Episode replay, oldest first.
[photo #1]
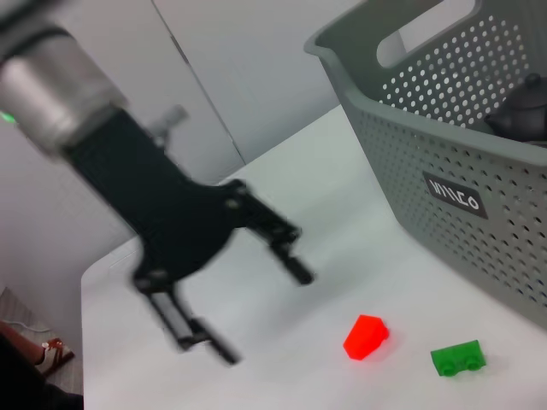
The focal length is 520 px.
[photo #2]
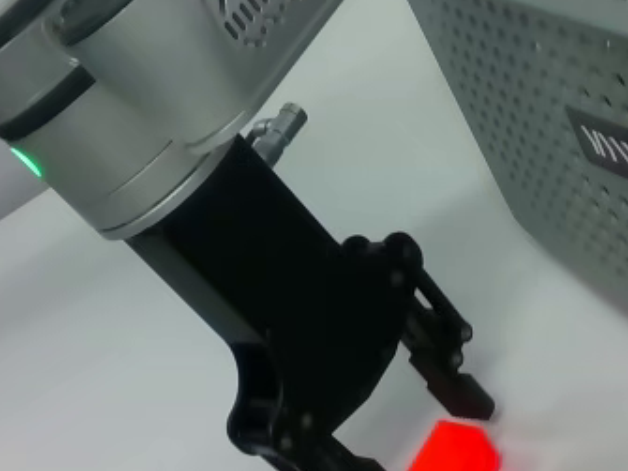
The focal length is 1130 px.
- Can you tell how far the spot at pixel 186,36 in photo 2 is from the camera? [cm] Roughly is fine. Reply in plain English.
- 27 centimeters from the camera.
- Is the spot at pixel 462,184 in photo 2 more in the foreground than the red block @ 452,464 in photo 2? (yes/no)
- No.
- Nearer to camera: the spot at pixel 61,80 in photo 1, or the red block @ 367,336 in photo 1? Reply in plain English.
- The spot at pixel 61,80 in photo 1 is in front.
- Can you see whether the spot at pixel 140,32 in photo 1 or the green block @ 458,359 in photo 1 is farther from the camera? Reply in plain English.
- Farther: the spot at pixel 140,32 in photo 1
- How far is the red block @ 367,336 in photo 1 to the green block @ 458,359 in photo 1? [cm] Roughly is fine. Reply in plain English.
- Somewhere around 7 centimeters.
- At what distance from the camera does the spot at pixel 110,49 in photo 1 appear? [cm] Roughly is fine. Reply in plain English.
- Close to 70 centimeters.
